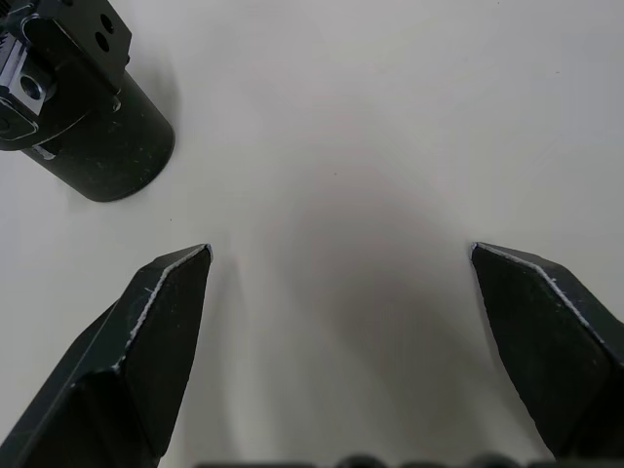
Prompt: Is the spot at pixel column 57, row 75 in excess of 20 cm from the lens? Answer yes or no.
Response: no

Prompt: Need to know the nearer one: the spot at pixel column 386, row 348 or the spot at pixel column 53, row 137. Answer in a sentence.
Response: In this photo, of the spot at pixel column 386, row 348 and the spot at pixel column 53, row 137, the one closer to the camera is the spot at pixel column 386, row 348.

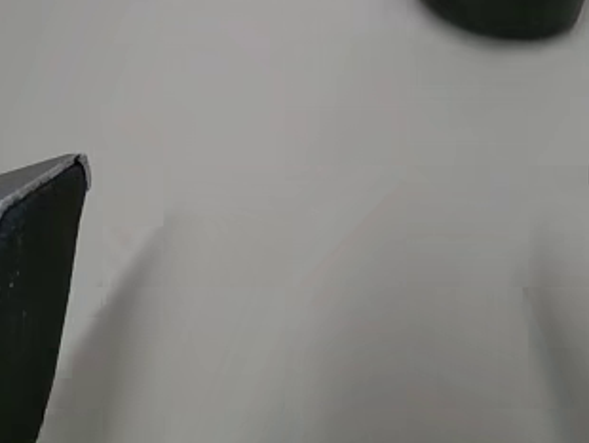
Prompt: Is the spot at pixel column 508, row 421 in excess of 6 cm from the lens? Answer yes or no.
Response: yes

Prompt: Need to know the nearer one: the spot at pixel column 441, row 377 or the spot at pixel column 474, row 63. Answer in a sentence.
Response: In this photo, of the spot at pixel column 441, row 377 and the spot at pixel column 474, row 63, the one closer to the camera is the spot at pixel column 441, row 377.

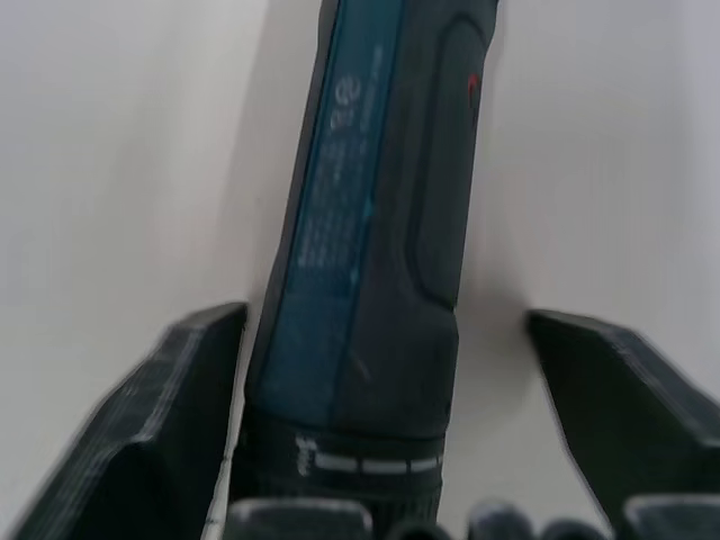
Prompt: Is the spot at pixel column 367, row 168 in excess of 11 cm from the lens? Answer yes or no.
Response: no

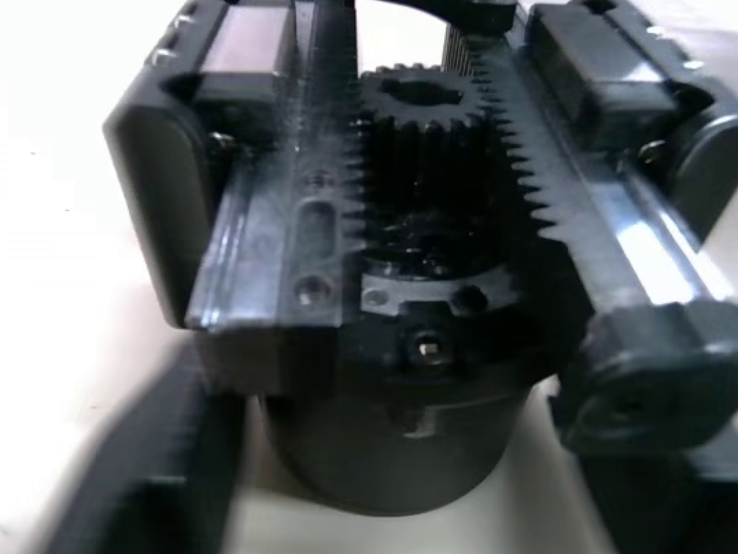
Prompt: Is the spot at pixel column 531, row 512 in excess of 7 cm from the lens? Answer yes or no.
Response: yes

